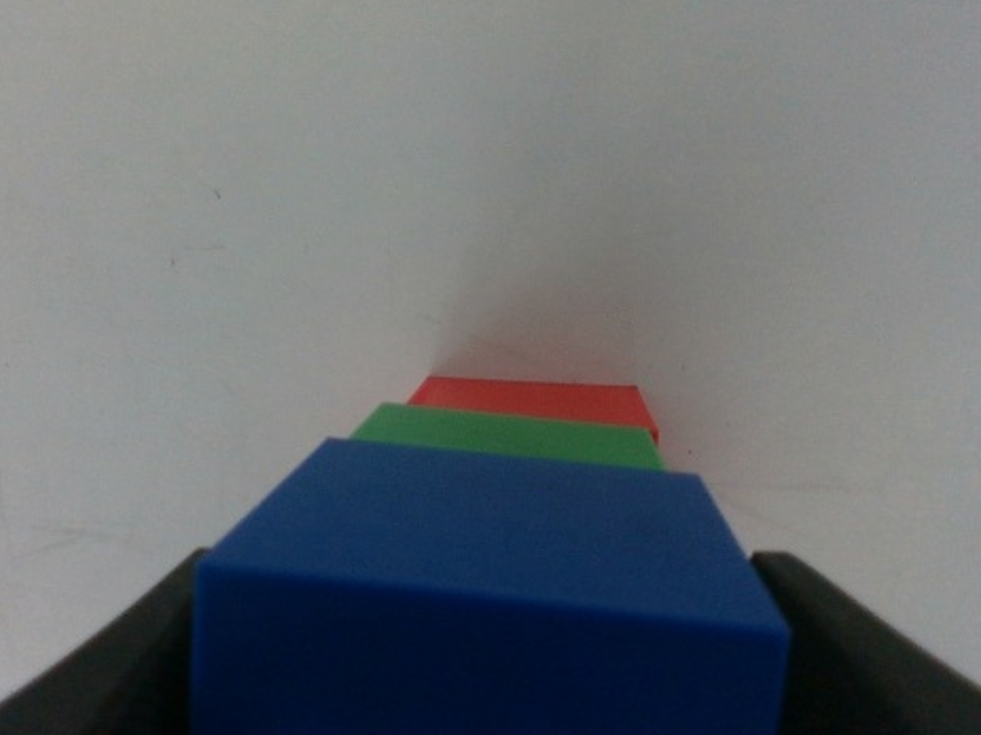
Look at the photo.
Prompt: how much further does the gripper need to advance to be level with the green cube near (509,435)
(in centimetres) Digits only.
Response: 5.8

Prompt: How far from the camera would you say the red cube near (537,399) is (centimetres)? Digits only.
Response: 20.9

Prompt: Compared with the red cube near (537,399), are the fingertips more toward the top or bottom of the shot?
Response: bottom

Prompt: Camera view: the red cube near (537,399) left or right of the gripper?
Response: right

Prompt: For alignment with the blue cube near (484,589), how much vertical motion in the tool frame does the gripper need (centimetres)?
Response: up: 2.2

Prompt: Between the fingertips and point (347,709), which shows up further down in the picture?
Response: point (347,709)

